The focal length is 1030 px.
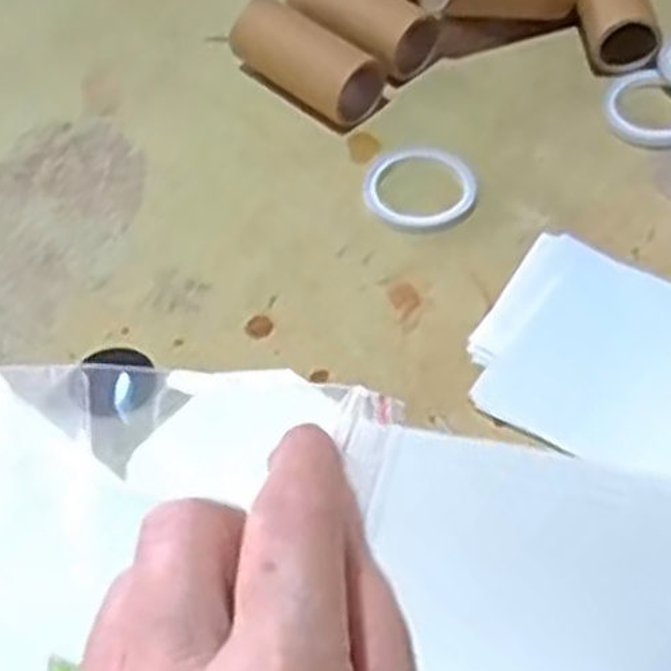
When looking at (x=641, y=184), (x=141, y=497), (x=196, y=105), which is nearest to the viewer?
(x=141, y=497)

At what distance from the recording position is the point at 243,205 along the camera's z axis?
46.0 centimetres

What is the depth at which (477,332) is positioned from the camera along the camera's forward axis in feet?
1.338

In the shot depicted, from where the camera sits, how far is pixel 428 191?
455mm

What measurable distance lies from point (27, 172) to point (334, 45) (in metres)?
0.150

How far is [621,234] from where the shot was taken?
442 mm

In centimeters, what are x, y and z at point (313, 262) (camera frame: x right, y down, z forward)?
(-0.9, -3.0, 43.7)

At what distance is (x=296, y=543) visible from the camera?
0.687 ft

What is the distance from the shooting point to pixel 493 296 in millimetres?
421

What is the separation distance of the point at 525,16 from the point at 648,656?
1.150 feet

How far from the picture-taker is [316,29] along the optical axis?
488 mm

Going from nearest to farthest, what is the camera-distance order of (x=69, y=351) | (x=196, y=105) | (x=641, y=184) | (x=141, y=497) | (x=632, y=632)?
(x=632, y=632)
(x=141, y=497)
(x=69, y=351)
(x=641, y=184)
(x=196, y=105)

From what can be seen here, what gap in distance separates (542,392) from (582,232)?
0.294 ft

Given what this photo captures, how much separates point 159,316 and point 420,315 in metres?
0.106

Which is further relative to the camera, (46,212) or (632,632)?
(46,212)

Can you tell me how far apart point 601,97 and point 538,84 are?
3.0 cm

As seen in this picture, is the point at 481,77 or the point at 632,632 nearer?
the point at 632,632

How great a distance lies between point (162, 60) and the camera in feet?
1.728

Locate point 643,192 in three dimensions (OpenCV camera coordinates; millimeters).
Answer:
(133, -62, 453)

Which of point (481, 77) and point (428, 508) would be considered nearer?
point (428, 508)

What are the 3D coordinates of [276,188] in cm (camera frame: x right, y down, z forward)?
(-2.6, -6.5, 46.7)

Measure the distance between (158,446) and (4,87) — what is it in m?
0.227

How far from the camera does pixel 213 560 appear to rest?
212 millimetres
